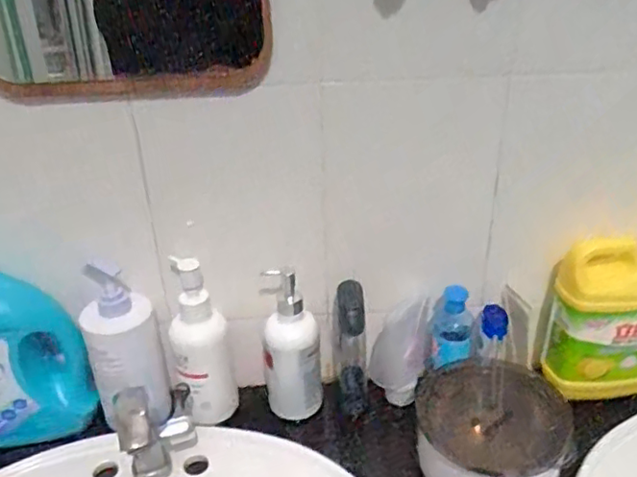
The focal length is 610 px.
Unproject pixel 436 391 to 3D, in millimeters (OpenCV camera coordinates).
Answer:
(129, 166, 661)

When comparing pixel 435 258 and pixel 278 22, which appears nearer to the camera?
pixel 278 22

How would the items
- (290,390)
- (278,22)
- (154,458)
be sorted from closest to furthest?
(278,22) → (154,458) → (290,390)

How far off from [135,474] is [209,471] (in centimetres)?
8.2

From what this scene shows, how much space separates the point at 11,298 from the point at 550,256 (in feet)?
2.066

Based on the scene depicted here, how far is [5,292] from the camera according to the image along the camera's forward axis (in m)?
0.677

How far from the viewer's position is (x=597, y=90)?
64.4cm

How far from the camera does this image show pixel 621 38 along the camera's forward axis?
1.997ft

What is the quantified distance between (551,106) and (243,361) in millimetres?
487

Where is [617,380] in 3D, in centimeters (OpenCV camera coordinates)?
(36.5, 17.4, 74.1)

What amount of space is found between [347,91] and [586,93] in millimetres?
257

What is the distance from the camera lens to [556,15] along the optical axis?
0.593 metres

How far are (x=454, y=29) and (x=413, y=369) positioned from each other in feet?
1.328

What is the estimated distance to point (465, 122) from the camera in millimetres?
674

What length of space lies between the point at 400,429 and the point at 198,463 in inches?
9.68

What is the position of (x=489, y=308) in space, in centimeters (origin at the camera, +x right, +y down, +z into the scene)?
(21.2, 8.7, 75.2)

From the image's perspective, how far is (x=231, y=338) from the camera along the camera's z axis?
2.574 feet

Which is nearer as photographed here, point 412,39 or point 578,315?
point 412,39

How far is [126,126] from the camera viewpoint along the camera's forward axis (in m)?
0.675

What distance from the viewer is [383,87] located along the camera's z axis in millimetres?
637

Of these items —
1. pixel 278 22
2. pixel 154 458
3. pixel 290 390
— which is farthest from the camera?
pixel 290 390

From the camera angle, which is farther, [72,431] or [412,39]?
[72,431]

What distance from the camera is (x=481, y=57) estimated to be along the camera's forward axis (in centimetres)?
62.1
